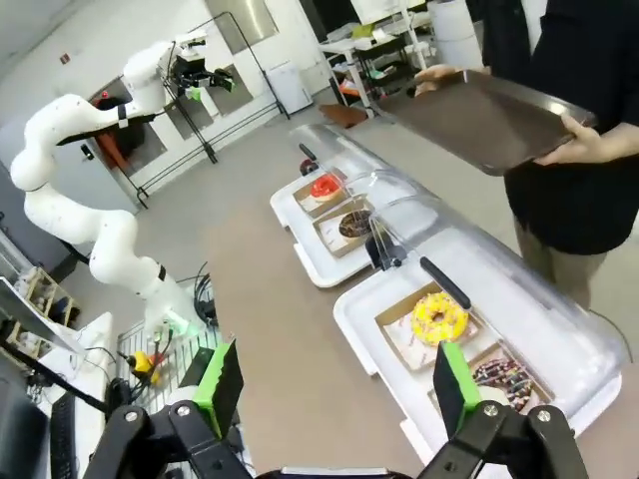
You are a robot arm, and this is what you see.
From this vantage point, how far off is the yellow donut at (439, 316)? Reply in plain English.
The distance between the lens and the yellow donut at (439, 316) is 576 millimetres.
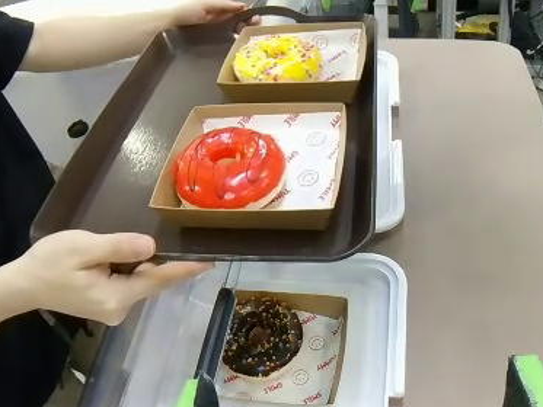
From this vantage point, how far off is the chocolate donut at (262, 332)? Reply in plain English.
The distance between the lens and the chocolate donut at (262, 332) is 549 millimetres.
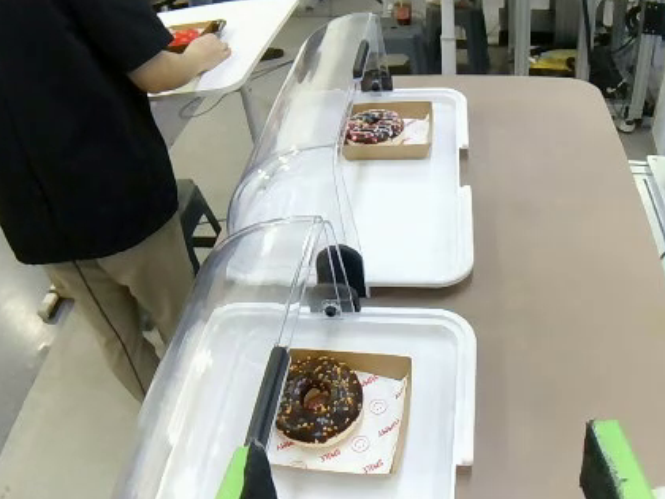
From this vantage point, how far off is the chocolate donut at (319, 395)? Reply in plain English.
The distance between the lens and the chocolate donut at (319, 395) is 547 millimetres.
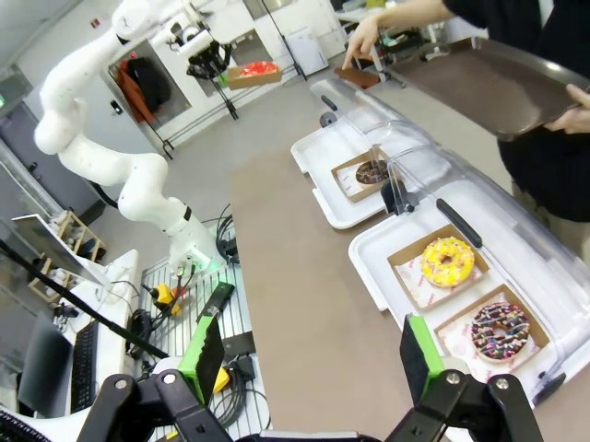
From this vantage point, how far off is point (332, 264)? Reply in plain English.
The distance between the lens and point (332, 264) is 694 millimetres.
